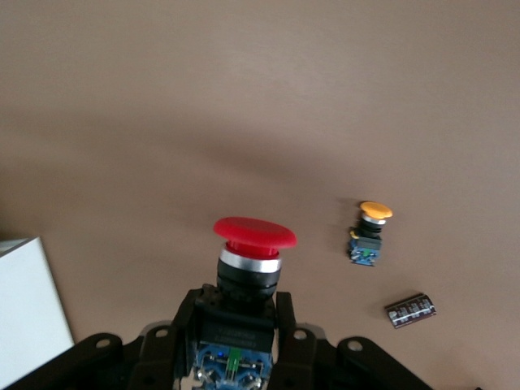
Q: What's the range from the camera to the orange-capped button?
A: 40.8 cm
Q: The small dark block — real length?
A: 6.3 cm
